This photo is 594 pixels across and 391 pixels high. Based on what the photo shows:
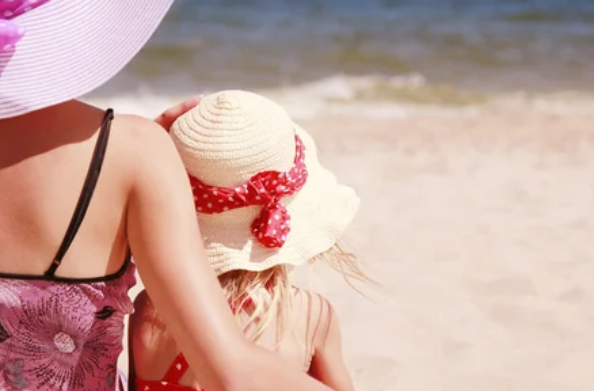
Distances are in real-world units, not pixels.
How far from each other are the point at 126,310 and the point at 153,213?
0.23 metres

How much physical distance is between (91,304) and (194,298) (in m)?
0.21

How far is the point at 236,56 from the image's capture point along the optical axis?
12.6 meters

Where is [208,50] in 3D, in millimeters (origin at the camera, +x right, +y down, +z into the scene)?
(-1221, -1985, 12904)

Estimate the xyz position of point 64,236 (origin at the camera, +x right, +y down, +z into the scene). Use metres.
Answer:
(-0.32, 0.06, 1.27)

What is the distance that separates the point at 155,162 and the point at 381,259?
3.03 meters

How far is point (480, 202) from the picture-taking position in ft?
16.8

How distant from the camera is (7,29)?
121 centimetres

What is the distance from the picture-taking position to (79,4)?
125cm

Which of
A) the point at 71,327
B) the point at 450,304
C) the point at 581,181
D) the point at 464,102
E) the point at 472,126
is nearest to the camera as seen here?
the point at 71,327

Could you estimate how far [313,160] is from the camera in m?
2.02

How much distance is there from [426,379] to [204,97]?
164cm

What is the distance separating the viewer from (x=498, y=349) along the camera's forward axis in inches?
132

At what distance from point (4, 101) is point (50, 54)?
0.09 m

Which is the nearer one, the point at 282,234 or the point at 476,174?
the point at 282,234

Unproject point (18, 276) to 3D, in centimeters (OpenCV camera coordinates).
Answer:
(-39, 11, 130)

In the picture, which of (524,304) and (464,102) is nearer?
(524,304)

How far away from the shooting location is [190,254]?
125cm

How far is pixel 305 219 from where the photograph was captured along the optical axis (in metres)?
1.91

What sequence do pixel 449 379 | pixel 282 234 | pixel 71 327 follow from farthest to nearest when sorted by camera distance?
1. pixel 449 379
2. pixel 282 234
3. pixel 71 327

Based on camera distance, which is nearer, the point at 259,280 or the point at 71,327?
the point at 71,327

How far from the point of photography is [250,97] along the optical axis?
1825mm

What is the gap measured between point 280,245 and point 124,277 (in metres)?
0.47
